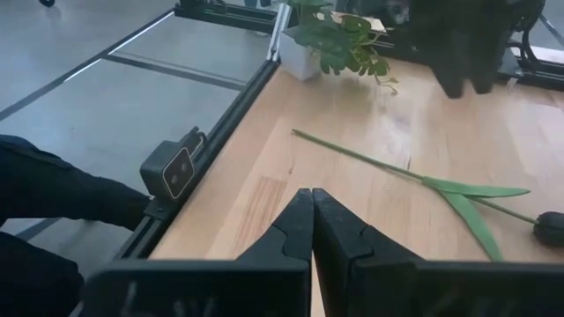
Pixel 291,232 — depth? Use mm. Maybe 70 millimetres.
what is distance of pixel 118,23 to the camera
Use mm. It's roughly 2432 millimetres from the lens.
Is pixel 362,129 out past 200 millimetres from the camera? yes
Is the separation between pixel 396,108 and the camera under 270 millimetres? no
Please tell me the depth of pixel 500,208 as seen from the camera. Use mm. It's roughly 324 millimetres from the lens.
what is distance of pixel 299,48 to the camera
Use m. Roughly 0.431 metres.
